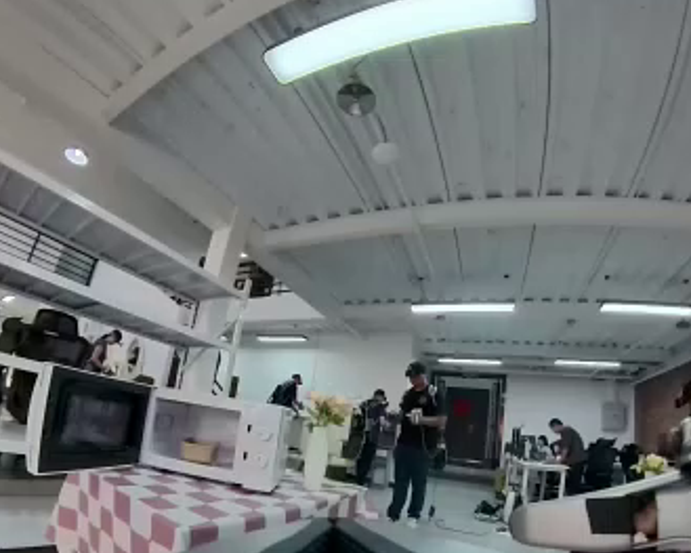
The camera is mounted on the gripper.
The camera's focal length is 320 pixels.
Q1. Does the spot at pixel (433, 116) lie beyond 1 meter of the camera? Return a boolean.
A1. True

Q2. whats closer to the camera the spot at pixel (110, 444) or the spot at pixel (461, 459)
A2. spot at pixel (110, 444)

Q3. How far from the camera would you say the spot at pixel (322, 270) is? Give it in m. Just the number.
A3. 4.16

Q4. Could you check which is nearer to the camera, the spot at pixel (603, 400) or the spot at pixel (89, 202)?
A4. spot at pixel (89, 202)

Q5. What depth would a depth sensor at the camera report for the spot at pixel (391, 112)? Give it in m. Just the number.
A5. 2.08

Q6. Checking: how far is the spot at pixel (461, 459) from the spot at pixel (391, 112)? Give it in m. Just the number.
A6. 4.86

